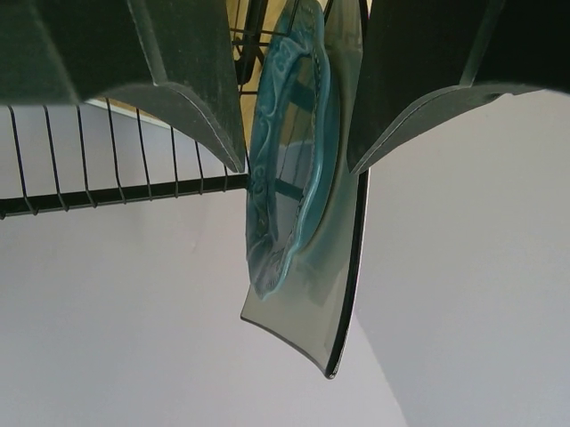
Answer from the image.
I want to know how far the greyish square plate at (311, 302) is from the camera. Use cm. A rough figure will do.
17cm.
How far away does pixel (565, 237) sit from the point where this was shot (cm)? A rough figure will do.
47cm.
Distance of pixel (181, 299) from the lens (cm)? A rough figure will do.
46cm.
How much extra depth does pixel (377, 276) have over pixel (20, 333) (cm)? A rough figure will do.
32cm.
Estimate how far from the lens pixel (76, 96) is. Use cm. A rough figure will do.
3cm.
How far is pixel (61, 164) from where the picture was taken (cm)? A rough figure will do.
45cm.
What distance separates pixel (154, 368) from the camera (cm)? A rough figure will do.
39cm.
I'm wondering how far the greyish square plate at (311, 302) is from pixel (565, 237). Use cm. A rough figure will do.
48cm.
